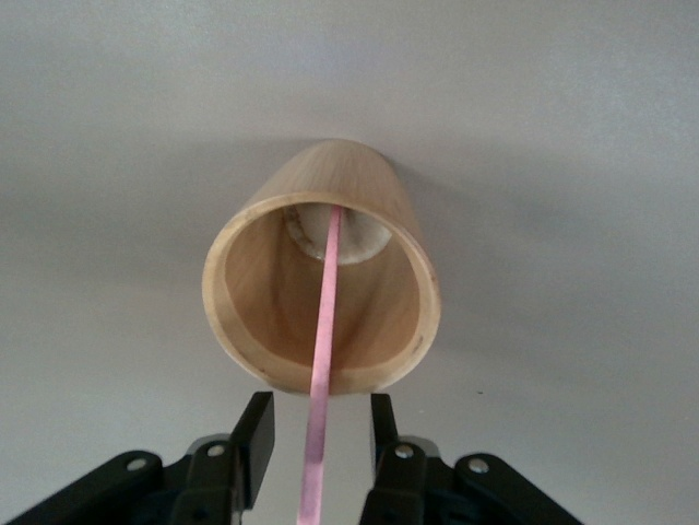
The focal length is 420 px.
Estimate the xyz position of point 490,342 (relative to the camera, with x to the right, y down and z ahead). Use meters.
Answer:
(0.098, 0.056, 0.300)

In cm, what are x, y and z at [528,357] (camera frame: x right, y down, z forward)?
(12.7, 6.7, 30.4)

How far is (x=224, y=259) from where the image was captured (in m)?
0.14

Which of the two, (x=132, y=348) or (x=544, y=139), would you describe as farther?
(x=132, y=348)

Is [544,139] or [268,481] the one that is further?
[268,481]

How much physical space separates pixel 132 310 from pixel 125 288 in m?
0.02

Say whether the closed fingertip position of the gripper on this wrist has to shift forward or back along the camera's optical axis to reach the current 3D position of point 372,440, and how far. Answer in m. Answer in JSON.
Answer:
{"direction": "back", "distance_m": 0.027}

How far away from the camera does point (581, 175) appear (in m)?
0.25

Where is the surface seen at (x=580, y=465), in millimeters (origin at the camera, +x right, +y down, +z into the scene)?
(190, 167, 348)

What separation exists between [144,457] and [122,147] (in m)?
0.20

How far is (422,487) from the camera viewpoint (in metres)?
0.10

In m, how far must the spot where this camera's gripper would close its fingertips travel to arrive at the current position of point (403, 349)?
0.04

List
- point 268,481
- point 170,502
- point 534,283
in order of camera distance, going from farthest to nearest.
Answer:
point 268,481, point 534,283, point 170,502

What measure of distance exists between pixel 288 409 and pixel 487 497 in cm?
25.0

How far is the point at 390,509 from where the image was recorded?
0.09 m

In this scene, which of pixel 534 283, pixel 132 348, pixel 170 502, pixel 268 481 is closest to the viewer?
pixel 170 502

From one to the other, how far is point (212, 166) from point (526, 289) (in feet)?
0.71

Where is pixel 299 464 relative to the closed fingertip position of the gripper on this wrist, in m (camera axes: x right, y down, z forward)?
(-0.033, 0.107, 0.188)

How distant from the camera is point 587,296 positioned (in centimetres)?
28.4

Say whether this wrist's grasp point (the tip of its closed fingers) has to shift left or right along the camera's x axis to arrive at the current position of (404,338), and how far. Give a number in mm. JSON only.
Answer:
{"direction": "right", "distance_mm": 31}

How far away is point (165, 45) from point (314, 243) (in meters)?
0.13

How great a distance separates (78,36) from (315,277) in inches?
7.12

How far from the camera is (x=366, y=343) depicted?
0.588ft

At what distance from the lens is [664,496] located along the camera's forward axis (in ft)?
1.19

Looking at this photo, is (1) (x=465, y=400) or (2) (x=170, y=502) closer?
(2) (x=170, y=502)

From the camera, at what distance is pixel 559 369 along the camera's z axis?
308 millimetres

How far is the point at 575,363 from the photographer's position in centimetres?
30.6
